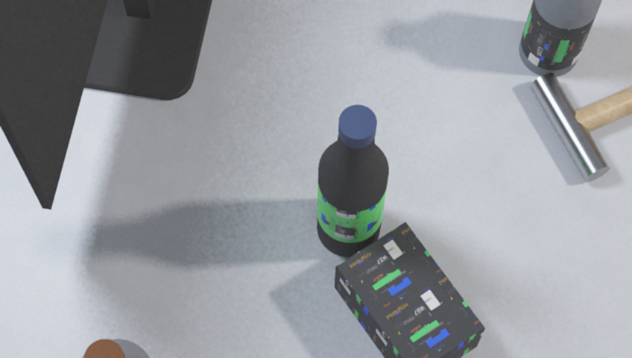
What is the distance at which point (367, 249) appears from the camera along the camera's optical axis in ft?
3.714

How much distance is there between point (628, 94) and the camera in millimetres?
1234

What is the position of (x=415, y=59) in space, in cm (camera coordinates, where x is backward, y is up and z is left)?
(-127.6, 12.0, -10.0)

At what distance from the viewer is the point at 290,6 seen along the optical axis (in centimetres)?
129.8

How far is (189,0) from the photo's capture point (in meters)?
1.289

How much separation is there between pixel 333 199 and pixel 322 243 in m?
0.130

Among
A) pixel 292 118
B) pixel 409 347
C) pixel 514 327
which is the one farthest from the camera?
pixel 292 118

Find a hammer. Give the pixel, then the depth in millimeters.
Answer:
(580, 122), 1222 millimeters

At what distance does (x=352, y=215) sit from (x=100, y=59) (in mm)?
332

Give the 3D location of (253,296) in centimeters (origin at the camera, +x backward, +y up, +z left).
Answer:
(-117.8, -10.8, 5.7)

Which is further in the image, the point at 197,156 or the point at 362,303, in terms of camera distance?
the point at 197,156

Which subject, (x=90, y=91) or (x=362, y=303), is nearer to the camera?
(x=362, y=303)

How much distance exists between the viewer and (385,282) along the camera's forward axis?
44.10 inches

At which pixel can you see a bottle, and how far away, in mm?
(352, 185), 1051 mm

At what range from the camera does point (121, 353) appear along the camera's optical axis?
3.143 feet

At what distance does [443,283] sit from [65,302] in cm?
34.7

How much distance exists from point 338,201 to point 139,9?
33.1 cm

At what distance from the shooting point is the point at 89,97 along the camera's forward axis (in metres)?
1.256

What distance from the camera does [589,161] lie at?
120.6 centimetres
